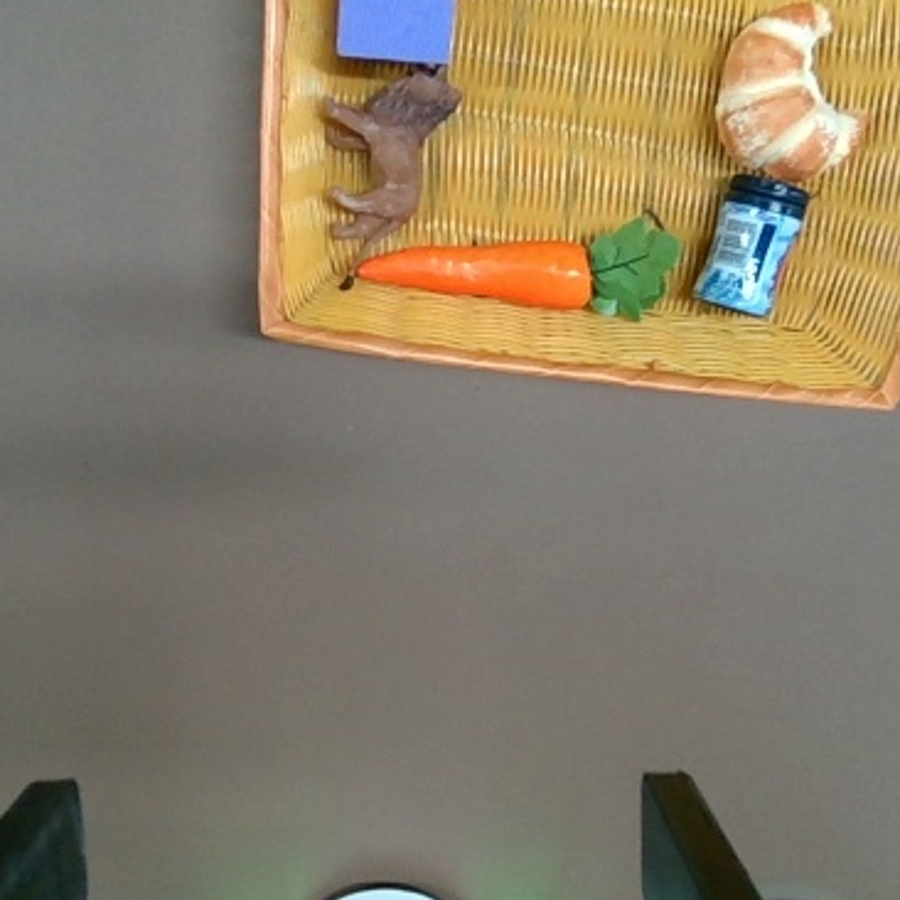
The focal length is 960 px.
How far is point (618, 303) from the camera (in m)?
0.581
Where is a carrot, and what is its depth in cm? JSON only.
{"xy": [615, 274], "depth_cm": 57.5}
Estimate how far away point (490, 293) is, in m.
0.587
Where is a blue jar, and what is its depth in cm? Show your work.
Position in the image: (758, 220)
Edge pixels: (731, 307), (773, 181)
Span in pixels = sqrt((773 - 731)^2 + (307 - 181)^2) = 133 px
Real span ≈ 7.7 cm
Depth = focal length * real span / span in pixels = 960 * 7.7 / 133 = 55.6 cm
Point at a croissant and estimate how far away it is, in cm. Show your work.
Position in the image: (780, 126)
Edge pixels: (755, 19), (810, 177)
Span in pixels = sqrt((810 - 755)^2 + (177 - 19)^2) = 167 px
Real span ≈ 9.5 cm
Depth = focal length * real span / span in pixels = 960 * 9.5 / 167 = 54.6 cm
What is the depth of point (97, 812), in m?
0.705
